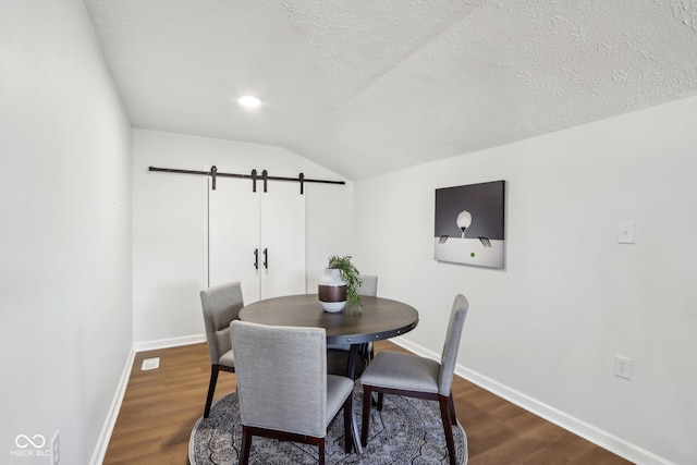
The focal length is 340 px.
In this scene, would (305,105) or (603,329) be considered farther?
(305,105)

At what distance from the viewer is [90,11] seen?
1680 millimetres

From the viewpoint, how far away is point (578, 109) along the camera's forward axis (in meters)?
2.01

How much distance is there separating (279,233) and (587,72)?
339 centimetres

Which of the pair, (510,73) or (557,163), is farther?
(557,163)

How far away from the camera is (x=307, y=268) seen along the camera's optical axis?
449cm

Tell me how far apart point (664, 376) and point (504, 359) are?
994 millimetres

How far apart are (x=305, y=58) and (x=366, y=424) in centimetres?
223

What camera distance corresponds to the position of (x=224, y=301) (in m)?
2.45

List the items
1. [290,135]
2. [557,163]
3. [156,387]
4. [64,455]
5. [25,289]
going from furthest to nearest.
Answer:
1. [290,135]
2. [156,387]
3. [557,163]
4. [64,455]
5. [25,289]

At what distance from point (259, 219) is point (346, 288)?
2.28 m

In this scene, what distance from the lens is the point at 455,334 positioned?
1830 millimetres

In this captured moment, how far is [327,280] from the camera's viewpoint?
218 cm

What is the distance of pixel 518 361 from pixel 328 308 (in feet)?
5.01

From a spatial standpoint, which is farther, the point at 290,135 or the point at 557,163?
the point at 290,135

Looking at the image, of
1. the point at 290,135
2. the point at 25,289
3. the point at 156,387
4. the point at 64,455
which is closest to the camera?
the point at 25,289

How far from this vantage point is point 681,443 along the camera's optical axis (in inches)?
68.2

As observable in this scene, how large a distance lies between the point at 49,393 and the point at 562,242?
108 inches

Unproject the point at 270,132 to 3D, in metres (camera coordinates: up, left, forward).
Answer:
(1.09, 0.85, 3.66)

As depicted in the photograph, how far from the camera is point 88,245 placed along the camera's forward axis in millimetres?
1713

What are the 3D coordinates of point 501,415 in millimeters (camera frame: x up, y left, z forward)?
(-1276, -1067, 2352)

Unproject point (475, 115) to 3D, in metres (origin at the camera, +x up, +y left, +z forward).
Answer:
(0.83, -0.90, 2.39)

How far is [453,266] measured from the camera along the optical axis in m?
3.12
